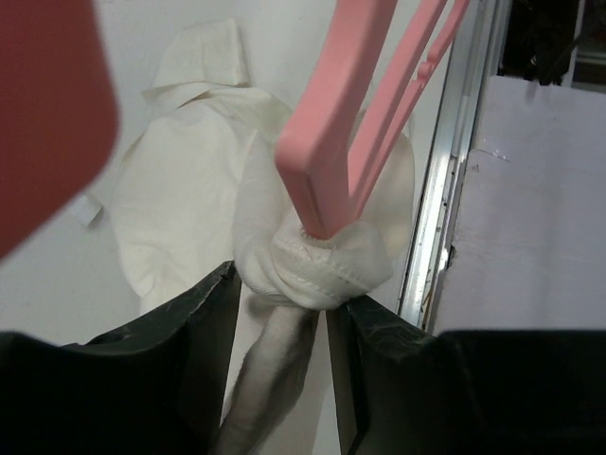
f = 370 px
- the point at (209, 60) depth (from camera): 44.8 cm
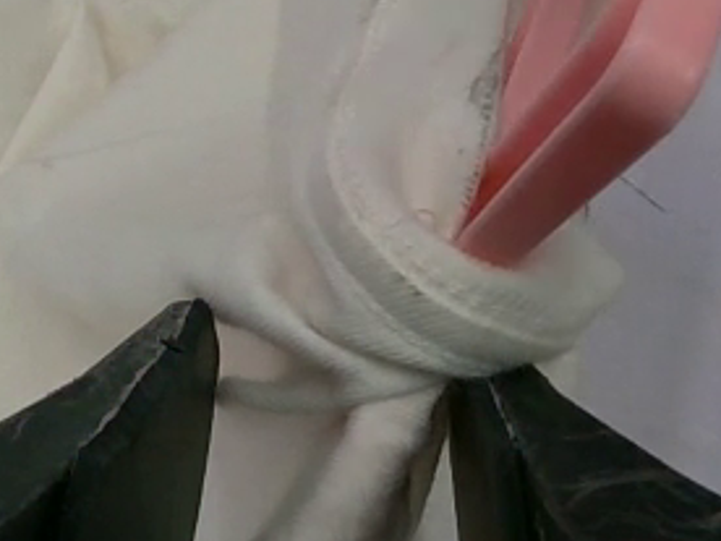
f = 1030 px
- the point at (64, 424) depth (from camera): 10.1 cm
